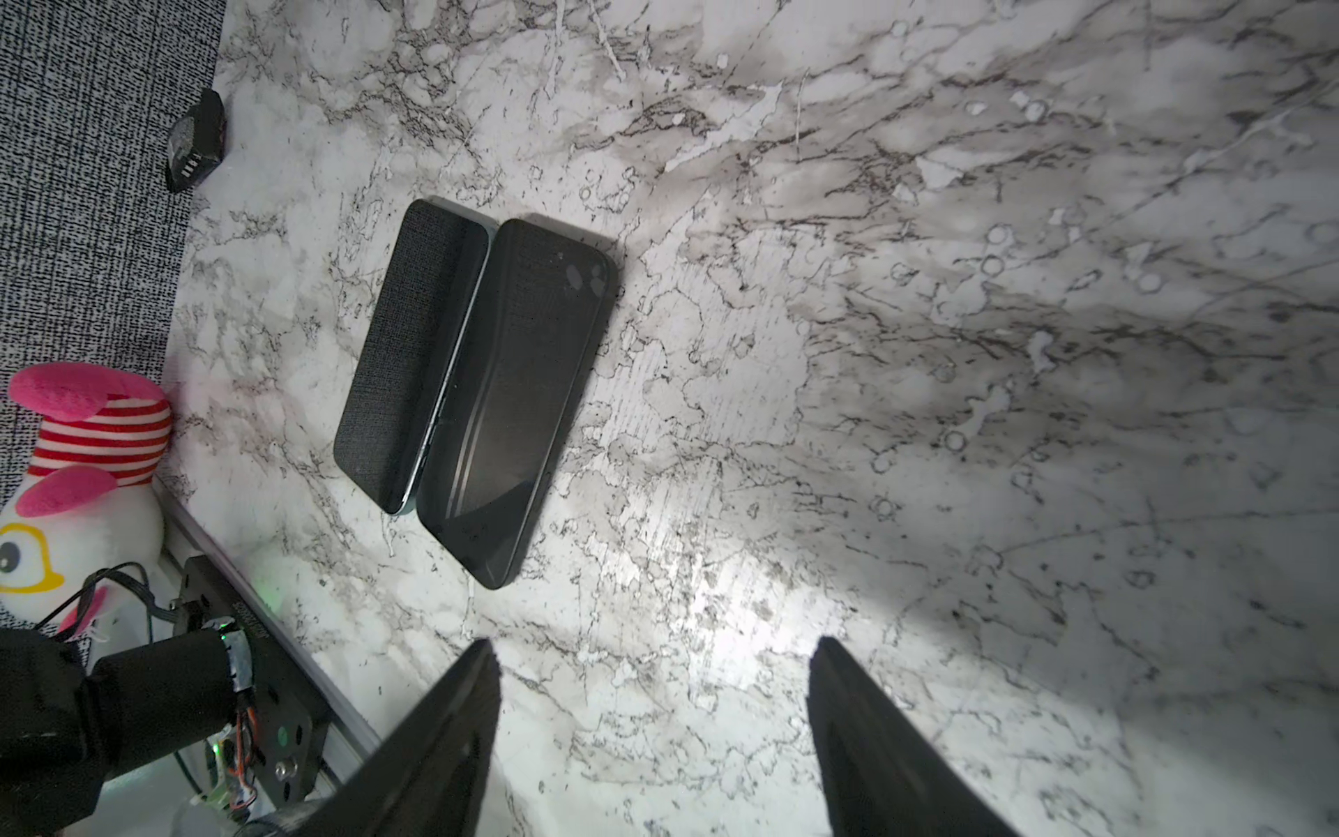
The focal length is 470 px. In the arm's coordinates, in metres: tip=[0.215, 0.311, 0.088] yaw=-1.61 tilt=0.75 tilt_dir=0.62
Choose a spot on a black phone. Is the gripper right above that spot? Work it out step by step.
Black phone: at (546, 286)
Where the gripper would land: (755, 580)
Offset right in the image ≈ -0.083 m
Offset up in the image ≈ 0.107 m
Image right, in the arm's axes = (cos(yaw), sin(yaw)) = (cos(-1.61), sin(-1.61)) = (-0.039, -0.999)
Image up, in the arm's axes = (-sin(yaw), cos(yaw)) = (0.999, -0.039)
Move = offset right × image right + offset up × image up = -0.083 × (-0.039, -0.999) + 0.107 × (0.999, -0.039) = (0.110, 0.079) m
Goal = tip + move = (0.215, 0.311) + (0.110, 0.079) = (0.325, 0.390) m
Distance to move = √(0.110² + 0.079²) = 0.135 m
Lined up (within 0.02 m)? 0.135 ≥ 0.02, so no
